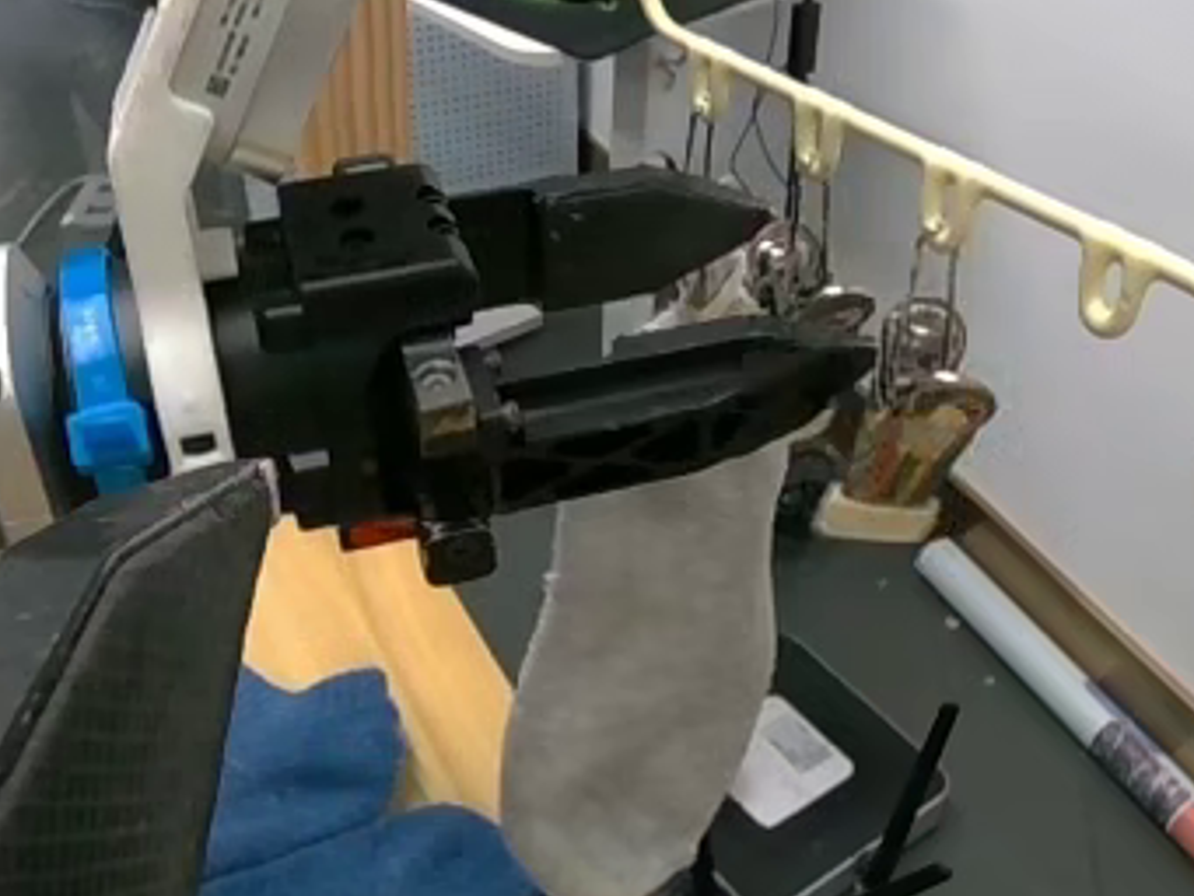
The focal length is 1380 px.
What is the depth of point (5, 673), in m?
0.069
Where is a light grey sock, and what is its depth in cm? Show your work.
Pixel: (649, 635)
Edge pixels: (528, 652), (766, 694)
Span in pixels = sqrt((766 - 528)**2 + (694 - 652)**2) = 242 px
Real span ~ 5.6 cm
Depth = focal length * real span / span in pixels = 1380 * 5.6 / 242 = 31.9 cm
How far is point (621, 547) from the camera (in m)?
0.277
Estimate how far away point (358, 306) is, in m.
0.202
